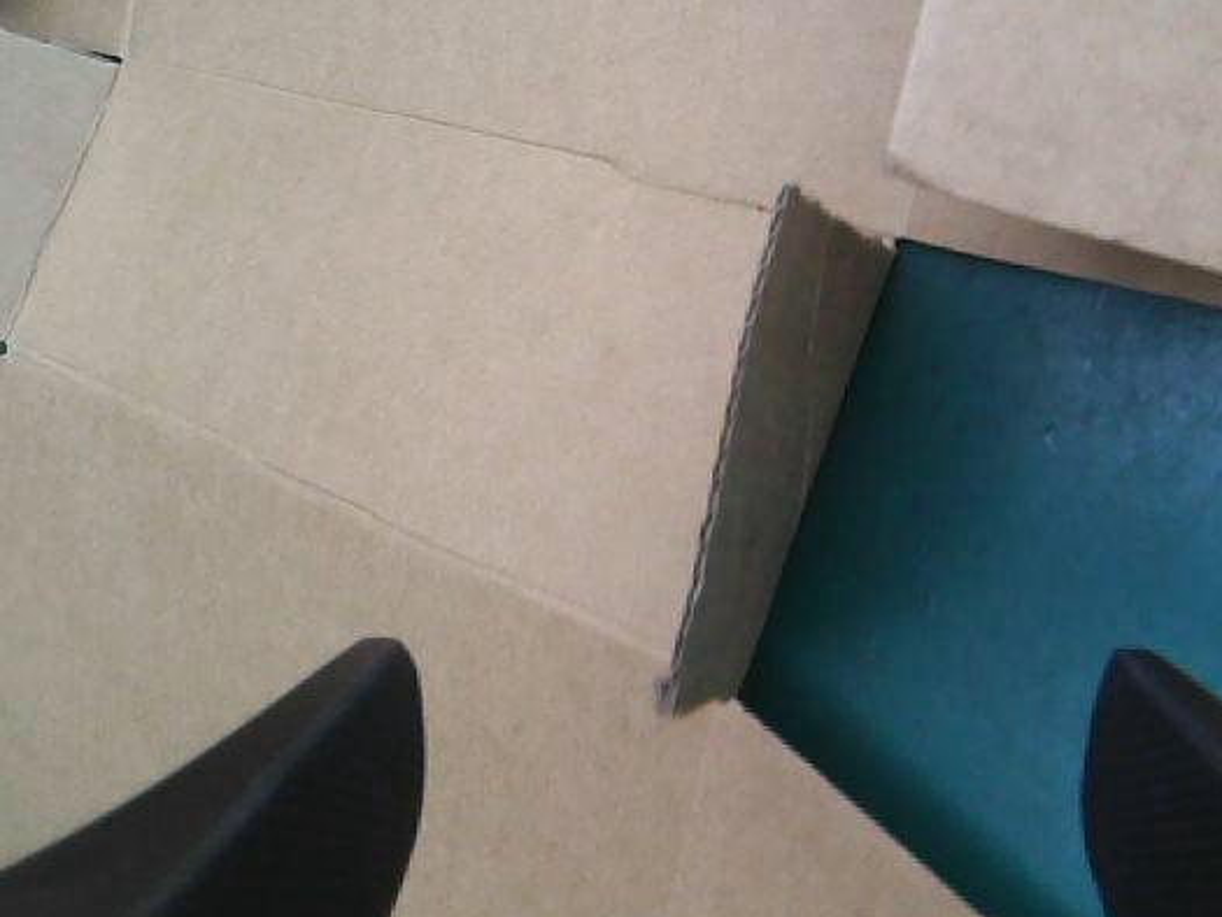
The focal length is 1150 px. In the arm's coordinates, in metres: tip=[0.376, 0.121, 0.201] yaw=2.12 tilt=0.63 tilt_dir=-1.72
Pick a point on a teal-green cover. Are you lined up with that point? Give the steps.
Teal-green cover: at (1118, 503)
Where the gripper would land if it went straight down: (1041, 605)
Gap right in the picture ≈ 0.014 m
Gap up in the picture ≈ 0.022 m
Picture right, in the arm's axes = (cos(yaw), sin(yaw)) = (cos(2.12), sin(2.12)) = (-0.522, 0.853)
Picture up, in the arm's axes = (-sin(yaw), cos(yaw)) = (-0.853, -0.522)
Move = gap right × picture right + gap up × picture up = 0.014 × (-0.522, 0.853) + 0.022 × (-0.853, -0.522) = (-0.026, 0.000) m
New position = tip + move = (0.376, 0.121) + (-0.026, 0.000) = (0.350, 0.121) m
Distance to move = √((-0.026)² + 0.000²) = 0.026 m
Lined up (within 0.02 m)? 0.026 ≥ 0.02, so no
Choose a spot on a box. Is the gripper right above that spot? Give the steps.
Box: at (420, 315)
Where the gripper would land if it went straight down: (1041, 605)
Gap right in the picture ≈ -0.165 m
Gap up in the picture ≈ 0.064 m
Picture right, in the arm's axes = (cos(yaw), sin(yaw)) = (cos(2.12), sin(2.12)) = (-0.522, 0.853)
Picture up, in the arm's axes = (-sin(yaw), cos(yaw)) = (-0.853, -0.522)
Move = gap right × picture right + gap up × picture up = -0.165 × (-0.522, 0.853) + 0.064 × (-0.853, -0.522) = (0.032, -0.174) m
New position = tip + move = (0.376, 0.121) + (0.032, -0.174) = (0.408, -0.053) m
Distance to move = √(0.032² + (-0.174)²) = 0.177 m
Lined up (within 0.02 m)? 0.177 ≥ 0.02, so no
